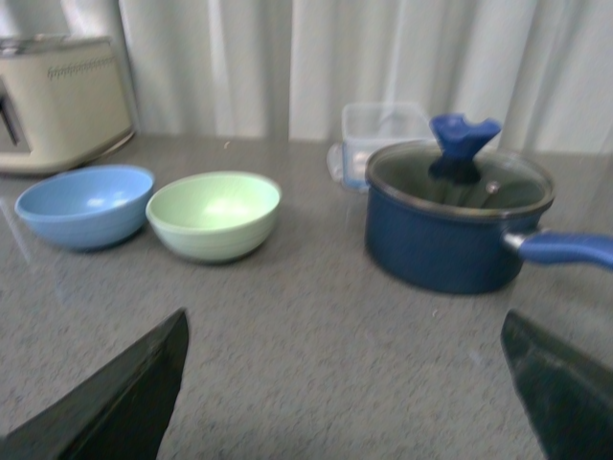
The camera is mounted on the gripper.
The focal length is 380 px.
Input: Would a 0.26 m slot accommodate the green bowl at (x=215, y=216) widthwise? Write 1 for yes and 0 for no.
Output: 1
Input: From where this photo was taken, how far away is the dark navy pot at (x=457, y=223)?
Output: Close to 0.302 m.
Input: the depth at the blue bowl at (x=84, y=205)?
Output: Somewhere near 0.455 m.
